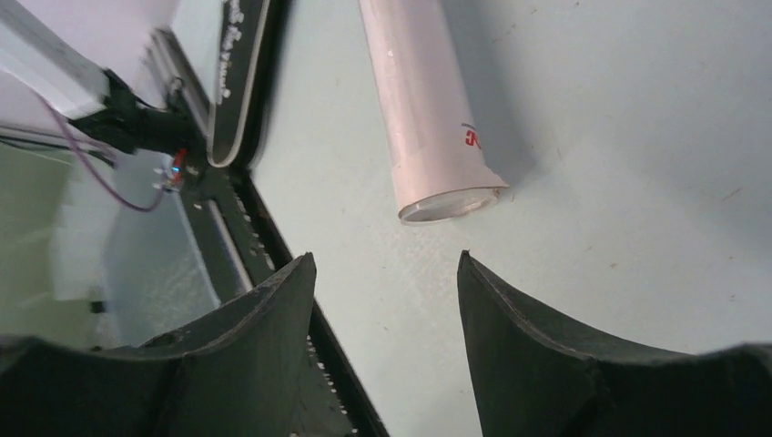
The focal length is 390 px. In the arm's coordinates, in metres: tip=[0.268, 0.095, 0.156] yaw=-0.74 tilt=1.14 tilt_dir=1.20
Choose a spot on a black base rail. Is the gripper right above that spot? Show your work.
Black base rail: pixel (241, 246)
Spot straight below the gripper: (523, 264)
Gap right in the picture ≈ -0.358 m
Gap up in the picture ≈ 0.023 m
Picture right, in the arm's axes = (cos(yaw), sin(yaw)) = (cos(-0.74), sin(-0.74)) = (0.738, -0.674)
Picture up, in the arm's axes = (-sin(yaw), cos(yaw)) = (0.674, 0.738)
Move = gap right × picture right + gap up × picture up = -0.358 × (0.738, -0.674) + 0.023 × (0.674, 0.738) = (-0.249, 0.258) m
Goal = tip + move = (0.268, 0.095) + (-0.249, 0.258) = (0.019, 0.353) m
Distance to move = √((-0.249)² + 0.258²) = 0.359 m
Lined up (within 0.02 m)? 0.359 ≥ 0.02, so no
